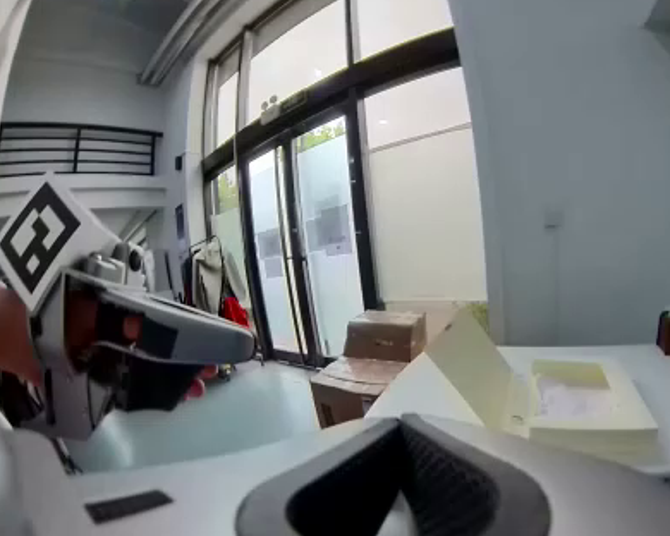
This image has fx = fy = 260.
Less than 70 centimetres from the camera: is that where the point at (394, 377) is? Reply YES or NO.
NO
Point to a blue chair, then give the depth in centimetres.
not visible
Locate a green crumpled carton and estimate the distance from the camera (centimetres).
can't see any green crumpled carton
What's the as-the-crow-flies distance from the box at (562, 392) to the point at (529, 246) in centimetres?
93
